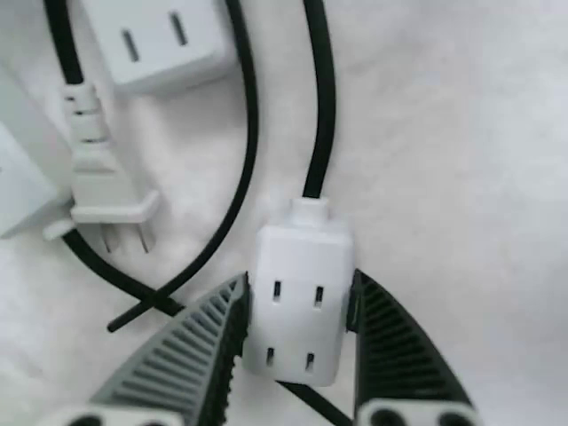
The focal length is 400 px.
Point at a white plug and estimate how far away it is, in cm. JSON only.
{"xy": [303, 279], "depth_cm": 11.0}
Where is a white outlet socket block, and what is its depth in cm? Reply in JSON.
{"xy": [34, 153], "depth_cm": 10.9}
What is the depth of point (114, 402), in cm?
7.6
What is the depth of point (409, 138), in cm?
11.7
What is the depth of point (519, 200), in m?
0.121
